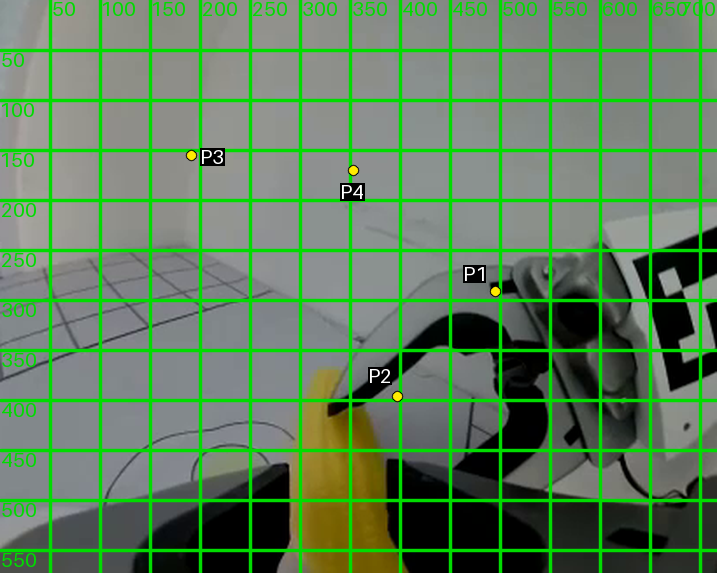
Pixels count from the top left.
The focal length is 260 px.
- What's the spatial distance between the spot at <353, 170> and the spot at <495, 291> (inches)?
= 9.5
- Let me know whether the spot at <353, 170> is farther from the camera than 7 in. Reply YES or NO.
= YES
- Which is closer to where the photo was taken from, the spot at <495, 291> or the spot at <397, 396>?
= spot at <495, 291>
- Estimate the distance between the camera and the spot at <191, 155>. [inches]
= 15.3
